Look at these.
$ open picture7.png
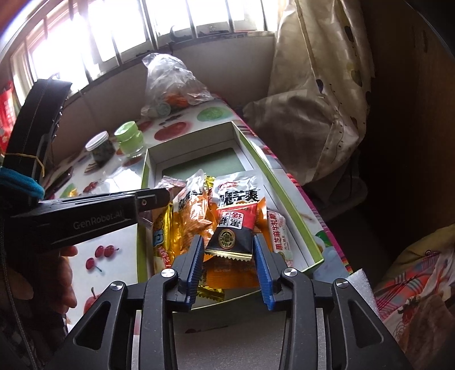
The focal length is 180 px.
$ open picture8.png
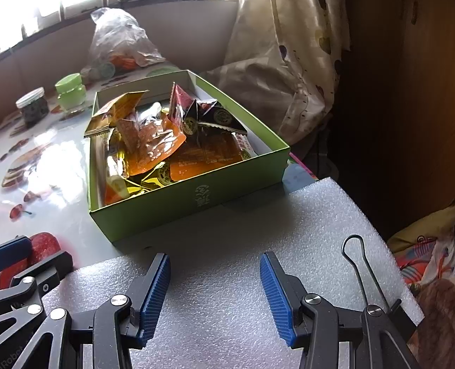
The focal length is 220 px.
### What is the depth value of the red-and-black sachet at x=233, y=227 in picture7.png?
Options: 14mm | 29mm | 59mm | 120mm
120mm

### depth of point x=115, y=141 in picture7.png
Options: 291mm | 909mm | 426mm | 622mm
426mm

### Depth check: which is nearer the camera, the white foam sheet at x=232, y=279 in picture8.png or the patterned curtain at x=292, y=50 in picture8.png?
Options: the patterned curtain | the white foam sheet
the white foam sheet

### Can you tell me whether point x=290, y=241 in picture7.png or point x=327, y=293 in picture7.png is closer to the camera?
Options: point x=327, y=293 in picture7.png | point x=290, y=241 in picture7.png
point x=327, y=293 in picture7.png

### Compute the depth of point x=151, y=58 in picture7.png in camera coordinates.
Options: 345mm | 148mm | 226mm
345mm

